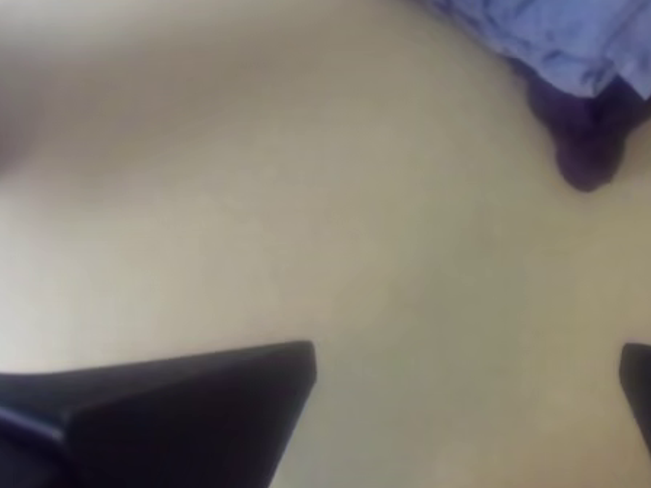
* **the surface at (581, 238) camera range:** 33.3 cm
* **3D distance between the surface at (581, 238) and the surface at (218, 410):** 32.9 cm
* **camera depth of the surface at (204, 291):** 32.7 cm
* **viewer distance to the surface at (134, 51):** 37.8 cm
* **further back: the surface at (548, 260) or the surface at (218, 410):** The surface at (548, 260)
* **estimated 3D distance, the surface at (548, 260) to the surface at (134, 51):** 37.0 cm
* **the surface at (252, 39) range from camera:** 37.8 cm
